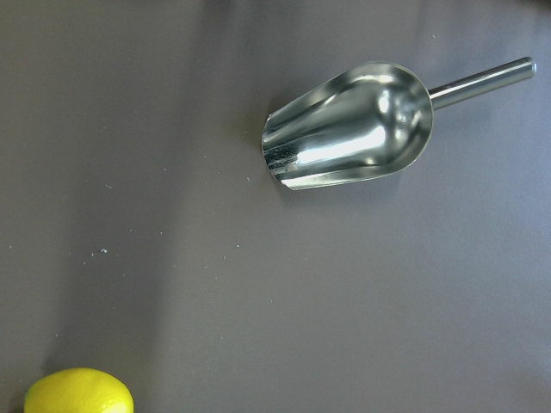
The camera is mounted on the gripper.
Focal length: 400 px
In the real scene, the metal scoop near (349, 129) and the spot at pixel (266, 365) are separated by 23.2 cm, point to point.
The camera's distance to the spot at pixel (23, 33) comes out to 34.3 cm.
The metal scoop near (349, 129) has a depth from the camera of 35.2 cm.
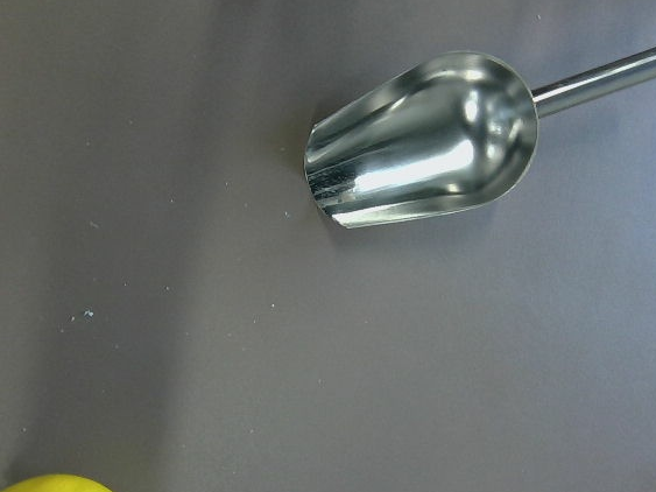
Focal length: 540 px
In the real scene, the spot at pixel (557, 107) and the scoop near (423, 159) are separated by 8.9 cm, point to point.
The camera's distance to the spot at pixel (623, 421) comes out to 39.4 cm.
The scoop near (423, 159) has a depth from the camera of 35.0 cm.
